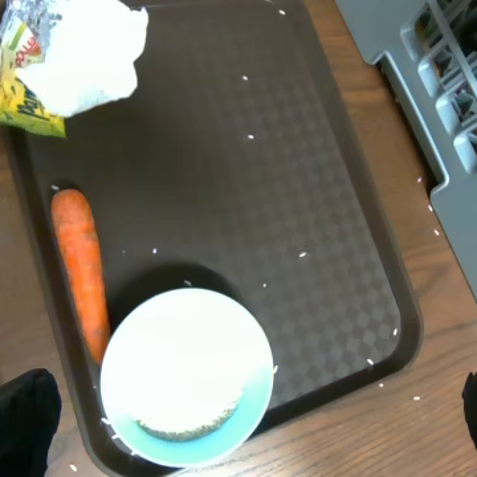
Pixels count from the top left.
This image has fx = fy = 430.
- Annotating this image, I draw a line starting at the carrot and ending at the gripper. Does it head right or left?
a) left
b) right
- b
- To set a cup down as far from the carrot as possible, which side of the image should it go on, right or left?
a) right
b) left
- a
